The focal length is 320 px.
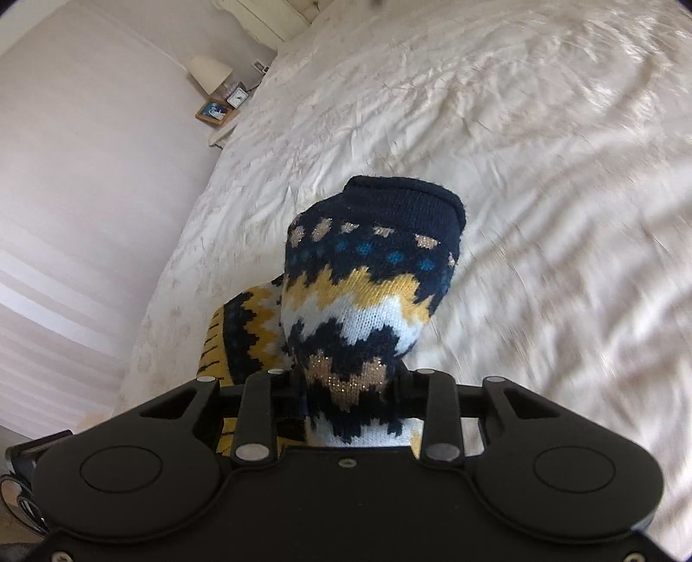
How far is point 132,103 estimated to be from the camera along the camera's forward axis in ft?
4.05

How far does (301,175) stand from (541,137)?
42.0 centimetres

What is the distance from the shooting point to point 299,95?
0.82 m

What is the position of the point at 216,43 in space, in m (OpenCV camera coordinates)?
(-0.767, -1.374, 1.347)

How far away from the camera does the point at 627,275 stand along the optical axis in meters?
0.20

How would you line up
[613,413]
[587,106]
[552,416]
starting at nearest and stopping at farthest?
1. [552,416]
2. [613,413]
3. [587,106]

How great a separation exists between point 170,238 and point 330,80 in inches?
45.06

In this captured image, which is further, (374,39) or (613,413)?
(374,39)

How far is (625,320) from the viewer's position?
18.5cm

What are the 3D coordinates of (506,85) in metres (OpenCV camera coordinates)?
(0.217, -0.277, 0.349)

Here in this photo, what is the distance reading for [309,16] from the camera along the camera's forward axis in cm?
114.9

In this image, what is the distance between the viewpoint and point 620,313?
19.0 cm

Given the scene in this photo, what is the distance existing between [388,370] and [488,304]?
0.20 meters

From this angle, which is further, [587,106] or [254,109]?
[254,109]

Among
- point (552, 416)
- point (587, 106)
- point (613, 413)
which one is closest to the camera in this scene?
point (552, 416)

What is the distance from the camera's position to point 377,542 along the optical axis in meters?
0.04

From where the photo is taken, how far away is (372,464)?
5.5cm

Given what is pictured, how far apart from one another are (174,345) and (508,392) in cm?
68.7

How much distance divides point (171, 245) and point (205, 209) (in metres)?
0.79

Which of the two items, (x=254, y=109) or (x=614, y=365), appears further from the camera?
(x=254, y=109)

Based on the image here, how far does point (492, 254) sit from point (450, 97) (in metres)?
0.28

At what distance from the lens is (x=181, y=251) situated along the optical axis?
775mm

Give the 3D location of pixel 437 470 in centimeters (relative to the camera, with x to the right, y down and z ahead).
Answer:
(1.6, 3.5, 5.2)
